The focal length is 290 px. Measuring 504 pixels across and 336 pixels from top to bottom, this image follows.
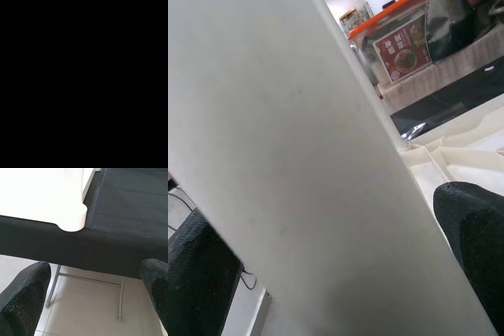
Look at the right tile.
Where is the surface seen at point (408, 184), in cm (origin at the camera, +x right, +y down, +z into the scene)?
(1.6, 0.4, 6.5)

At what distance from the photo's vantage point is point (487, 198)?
0.075 m

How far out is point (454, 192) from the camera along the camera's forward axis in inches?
3.42

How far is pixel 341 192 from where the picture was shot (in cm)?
6.2

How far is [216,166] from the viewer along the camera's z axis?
6.0 centimetres

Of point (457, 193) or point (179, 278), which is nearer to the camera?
point (179, 278)

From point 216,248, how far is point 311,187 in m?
0.031

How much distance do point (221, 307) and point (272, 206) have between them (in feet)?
0.104

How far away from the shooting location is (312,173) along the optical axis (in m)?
0.061

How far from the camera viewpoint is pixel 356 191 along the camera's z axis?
0.205 ft

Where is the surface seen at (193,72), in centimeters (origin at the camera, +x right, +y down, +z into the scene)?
(-2.8, -1.9, 5.5)

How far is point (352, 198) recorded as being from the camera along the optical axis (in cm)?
6.2

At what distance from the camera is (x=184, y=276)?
6.1 cm

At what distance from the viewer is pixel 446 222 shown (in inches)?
3.53

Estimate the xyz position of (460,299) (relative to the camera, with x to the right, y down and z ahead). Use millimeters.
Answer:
(28, 30, 65)

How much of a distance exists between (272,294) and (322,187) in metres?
0.027

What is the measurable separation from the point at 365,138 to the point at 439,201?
0.046 m

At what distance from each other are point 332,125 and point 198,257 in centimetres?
4.4

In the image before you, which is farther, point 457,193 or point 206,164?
point 457,193

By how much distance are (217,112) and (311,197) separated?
0.087ft
